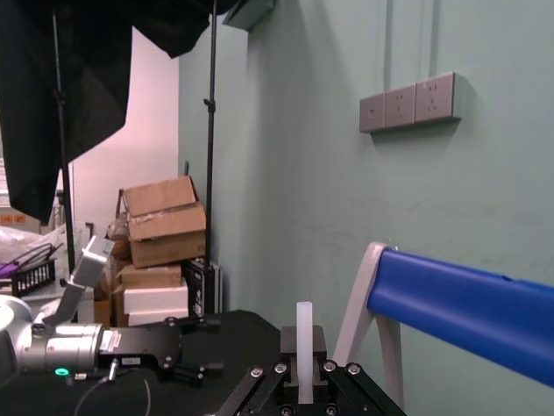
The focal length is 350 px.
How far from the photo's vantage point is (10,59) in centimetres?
102.9

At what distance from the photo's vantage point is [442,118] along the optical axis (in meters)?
0.699

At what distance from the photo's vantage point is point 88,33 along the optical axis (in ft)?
3.781

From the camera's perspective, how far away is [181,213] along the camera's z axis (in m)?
1.826

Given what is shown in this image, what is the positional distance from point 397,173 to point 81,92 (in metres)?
1.060

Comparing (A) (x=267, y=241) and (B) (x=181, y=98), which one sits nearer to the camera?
(A) (x=267, y=241)

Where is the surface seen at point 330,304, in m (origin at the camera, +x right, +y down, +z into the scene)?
(0.165, 0.299, 1.068)

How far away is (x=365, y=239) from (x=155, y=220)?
3.948 feet

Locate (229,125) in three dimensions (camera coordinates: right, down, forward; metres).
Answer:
(-0.240, -0.412, 1.747)

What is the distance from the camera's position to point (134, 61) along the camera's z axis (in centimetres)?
244.6

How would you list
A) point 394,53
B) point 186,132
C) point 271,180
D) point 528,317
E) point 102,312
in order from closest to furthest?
point 528,317, point 394,53, point 271,180, point 102,312, point 186,132

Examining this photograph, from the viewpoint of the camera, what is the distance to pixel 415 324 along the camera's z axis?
326 mm

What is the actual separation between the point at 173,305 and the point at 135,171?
1213 mm

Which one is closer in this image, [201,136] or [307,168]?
[307,168]

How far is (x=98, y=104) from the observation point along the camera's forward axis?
3.919ft

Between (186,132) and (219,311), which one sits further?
(186,132)

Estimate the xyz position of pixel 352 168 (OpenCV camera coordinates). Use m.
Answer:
(0.214, -0.110, 0.975)

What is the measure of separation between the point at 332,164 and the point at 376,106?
25.0 centimetres

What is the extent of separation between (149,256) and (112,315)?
60.0cm

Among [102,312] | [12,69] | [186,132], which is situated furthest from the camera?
[186,132]

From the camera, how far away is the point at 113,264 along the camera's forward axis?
2133mm

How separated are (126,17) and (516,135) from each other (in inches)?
45.46

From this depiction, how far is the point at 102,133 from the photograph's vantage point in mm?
1193
